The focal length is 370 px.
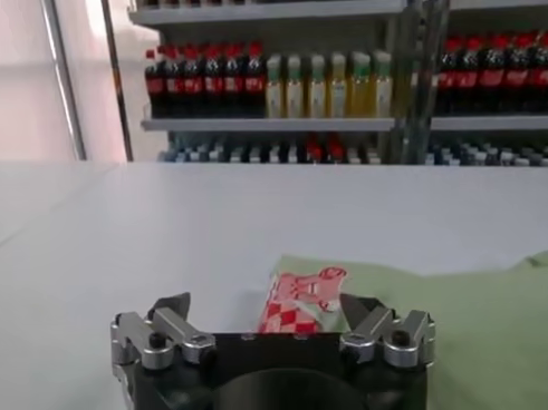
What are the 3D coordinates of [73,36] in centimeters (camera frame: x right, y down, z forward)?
(-101.6, -85.3, 178.4)

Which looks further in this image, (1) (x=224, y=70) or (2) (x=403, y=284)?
(1) (x=224, y=70)

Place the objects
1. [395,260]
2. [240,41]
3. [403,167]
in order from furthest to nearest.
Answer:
[240,41] → [403,167] → [395,260]

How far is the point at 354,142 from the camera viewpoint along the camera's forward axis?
149.1 cm

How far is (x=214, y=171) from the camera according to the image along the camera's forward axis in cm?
59.0

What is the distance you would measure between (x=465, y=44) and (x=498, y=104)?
0.220 metres

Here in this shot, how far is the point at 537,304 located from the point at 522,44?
3.940ft

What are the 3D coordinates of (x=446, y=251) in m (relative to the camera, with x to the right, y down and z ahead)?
(0.170, 0.046, 0.376)

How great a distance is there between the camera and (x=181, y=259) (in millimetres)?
363

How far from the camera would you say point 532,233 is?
0.408 m

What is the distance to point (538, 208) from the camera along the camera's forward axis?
1.510ft

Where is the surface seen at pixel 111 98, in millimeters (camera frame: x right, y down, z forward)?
(-869, -566, 1899)

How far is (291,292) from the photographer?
30.2 cm

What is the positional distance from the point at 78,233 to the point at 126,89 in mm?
1594

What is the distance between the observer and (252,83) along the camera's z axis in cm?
125.2

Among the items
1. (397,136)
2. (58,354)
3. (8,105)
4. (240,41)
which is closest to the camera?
(58,354)

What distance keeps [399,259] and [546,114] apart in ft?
3.949

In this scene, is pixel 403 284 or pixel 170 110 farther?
pixel 170 110

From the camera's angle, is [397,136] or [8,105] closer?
[397,136]

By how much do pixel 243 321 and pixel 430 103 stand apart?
1.063m

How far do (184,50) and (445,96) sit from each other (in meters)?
0.917

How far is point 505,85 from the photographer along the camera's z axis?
122.0 cm

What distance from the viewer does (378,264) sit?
35.4cm
